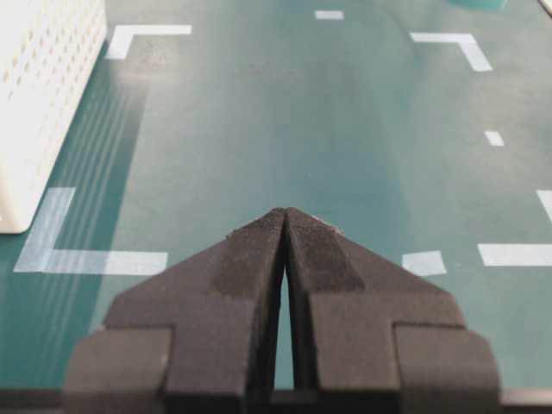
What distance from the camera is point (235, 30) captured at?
1.796 feet

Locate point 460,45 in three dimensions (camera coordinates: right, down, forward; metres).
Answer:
(0.193, -0.158, 0.546)

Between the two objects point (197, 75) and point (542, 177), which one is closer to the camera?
point (542, 177)

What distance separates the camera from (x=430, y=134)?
0.436 meters

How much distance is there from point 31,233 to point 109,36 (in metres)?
0.259

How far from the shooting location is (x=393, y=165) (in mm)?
406

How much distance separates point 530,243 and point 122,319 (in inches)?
13.24

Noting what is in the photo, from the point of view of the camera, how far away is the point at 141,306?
81 mm

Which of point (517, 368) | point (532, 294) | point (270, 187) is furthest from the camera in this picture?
point (270, 187)

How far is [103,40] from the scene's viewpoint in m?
0.522

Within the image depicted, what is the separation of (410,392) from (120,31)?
0.531 metres

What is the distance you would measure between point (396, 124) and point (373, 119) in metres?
0.018

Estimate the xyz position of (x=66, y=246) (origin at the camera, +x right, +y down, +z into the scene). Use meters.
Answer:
(-0.123, 0.026, 0.337)

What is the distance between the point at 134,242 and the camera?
34.1 cm

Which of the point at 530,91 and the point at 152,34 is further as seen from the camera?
the point at 152,34

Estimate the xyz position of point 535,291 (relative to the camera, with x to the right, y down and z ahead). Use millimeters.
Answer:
(161, 53, 326)

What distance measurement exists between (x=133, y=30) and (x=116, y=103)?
12.8cm

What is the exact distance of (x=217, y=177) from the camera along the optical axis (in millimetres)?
389

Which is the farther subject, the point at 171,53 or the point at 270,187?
the point at 171,53

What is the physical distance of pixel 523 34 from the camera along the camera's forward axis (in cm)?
57.0

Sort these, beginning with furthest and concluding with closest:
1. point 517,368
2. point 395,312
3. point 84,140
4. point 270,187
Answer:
point 84,140, point 270,187, point 517,368, point 395,312

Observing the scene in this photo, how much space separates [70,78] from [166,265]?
0.182 metres

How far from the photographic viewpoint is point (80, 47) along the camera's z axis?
44.0 cm
